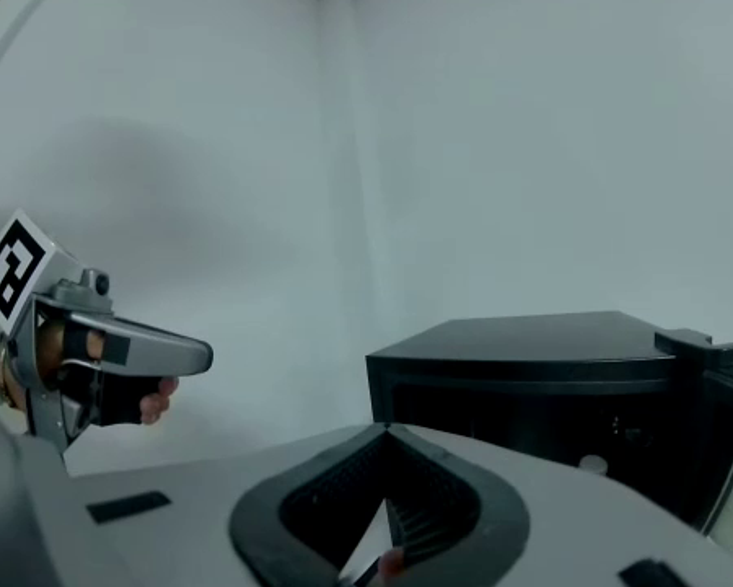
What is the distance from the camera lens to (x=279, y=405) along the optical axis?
55.8 centimetres

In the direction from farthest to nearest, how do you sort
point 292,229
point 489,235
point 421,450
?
point 292,229, point 489,235, point 421,450

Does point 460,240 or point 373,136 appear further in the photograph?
point 373,136

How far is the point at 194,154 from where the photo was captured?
0.450 metres

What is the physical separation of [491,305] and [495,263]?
0.322 ft

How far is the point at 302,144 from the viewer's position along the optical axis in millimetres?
695

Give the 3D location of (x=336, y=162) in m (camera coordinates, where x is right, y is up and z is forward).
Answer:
(-0.098, 0.407, 0.721)

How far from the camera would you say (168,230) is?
0.411 metres

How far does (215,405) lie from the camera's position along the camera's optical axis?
17.47 inches

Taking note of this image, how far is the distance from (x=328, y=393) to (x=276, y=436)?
0.193 meters

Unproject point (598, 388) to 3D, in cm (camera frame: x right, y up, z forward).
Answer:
(20.3, -8.3, 15.3)

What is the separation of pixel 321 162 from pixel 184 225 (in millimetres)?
478

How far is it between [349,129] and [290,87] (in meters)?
0.252

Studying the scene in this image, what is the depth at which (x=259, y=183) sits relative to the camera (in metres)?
0.579

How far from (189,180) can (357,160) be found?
440 millimetres

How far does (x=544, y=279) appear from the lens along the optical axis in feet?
1.464

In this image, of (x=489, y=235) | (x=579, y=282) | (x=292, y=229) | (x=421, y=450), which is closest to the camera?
(x=421, y=450)

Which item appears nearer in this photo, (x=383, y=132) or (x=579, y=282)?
(x=579, y=282)

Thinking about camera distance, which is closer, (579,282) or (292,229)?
(579,282)

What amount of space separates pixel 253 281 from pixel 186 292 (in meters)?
0.150

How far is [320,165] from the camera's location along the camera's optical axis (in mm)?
748

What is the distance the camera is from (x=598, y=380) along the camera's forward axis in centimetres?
15.4

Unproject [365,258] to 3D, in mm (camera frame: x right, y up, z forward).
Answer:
(-3, 95, 665)
